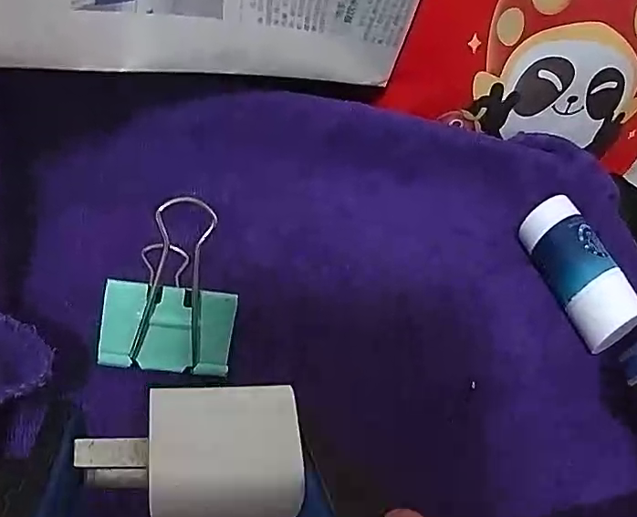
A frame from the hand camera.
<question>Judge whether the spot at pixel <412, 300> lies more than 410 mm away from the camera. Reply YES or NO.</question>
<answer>NO</answer>
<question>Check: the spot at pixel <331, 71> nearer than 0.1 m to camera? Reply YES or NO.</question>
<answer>NO</answer>
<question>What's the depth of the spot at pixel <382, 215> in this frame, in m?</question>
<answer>0.260 m</answer>
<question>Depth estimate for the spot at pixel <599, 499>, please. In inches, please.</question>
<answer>7.9 in</answer>
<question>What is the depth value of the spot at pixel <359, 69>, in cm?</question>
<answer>25.0 cm</answer>
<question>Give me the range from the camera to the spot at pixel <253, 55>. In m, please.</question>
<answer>0.213 m</answer>
